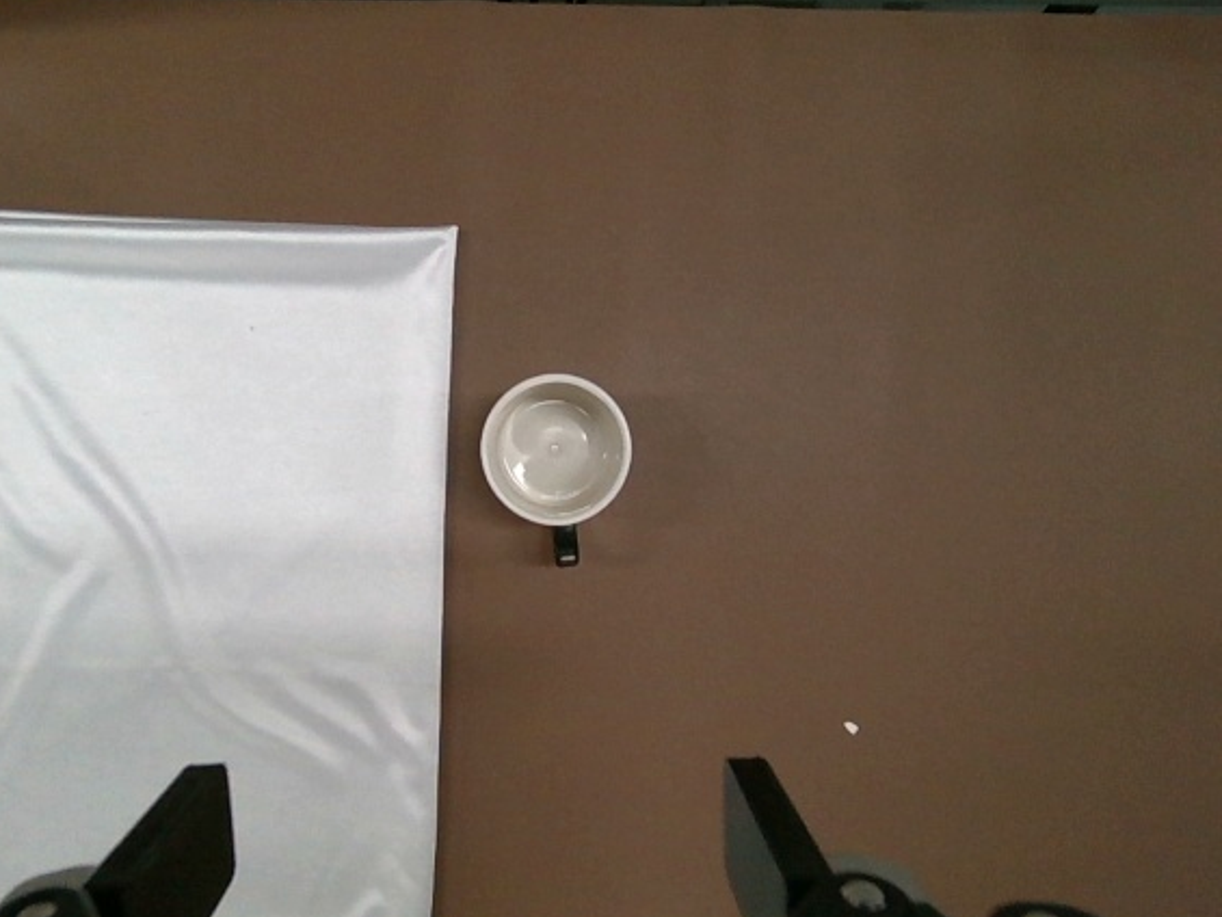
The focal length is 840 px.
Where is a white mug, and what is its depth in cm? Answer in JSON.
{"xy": [556, 437], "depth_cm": 60.7}
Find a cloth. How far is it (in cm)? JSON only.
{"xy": [143, 448], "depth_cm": 61.3}
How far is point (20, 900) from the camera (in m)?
0.104
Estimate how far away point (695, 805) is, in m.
0.605
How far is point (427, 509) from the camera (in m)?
0.610
